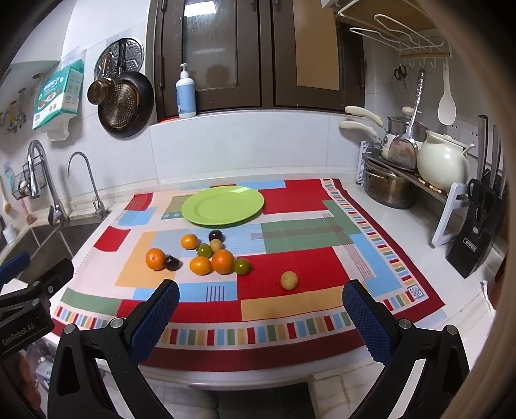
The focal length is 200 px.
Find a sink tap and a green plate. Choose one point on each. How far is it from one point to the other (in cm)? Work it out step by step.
Sink tap: pixel (101, 211), depth ≈ 52.4 cm
Green plate: pixel (221, 205), depth ≈ 53.5 cm
Offset across the image ≈ 44.7 cm
Depth offset = 53.5 - 52.4 = 1.1 cm
Total distance = √(offset across the image² + depth offset²) = √(44.7² + 1.1²) = 44.7 cm
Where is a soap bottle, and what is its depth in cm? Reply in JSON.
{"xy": [185, 86], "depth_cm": 46.7}
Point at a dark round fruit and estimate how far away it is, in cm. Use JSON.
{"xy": [215, 233], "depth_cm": 39.0}
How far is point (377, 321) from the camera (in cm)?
6.6
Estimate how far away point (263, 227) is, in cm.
44.8
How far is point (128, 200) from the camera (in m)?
0.611
